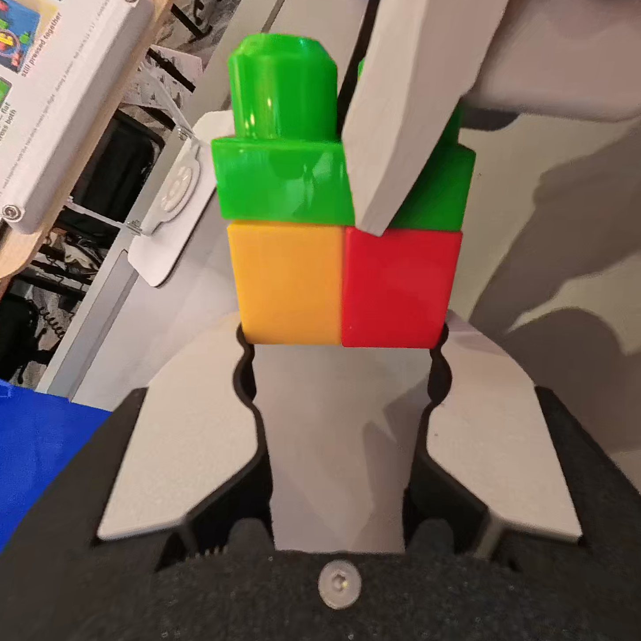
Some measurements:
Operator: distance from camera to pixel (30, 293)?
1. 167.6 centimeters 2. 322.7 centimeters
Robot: 2
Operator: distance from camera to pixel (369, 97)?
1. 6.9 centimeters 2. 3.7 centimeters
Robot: 1
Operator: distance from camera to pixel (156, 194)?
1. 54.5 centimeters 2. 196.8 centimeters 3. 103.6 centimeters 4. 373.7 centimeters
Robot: 1
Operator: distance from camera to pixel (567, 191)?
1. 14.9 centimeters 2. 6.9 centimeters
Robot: 1
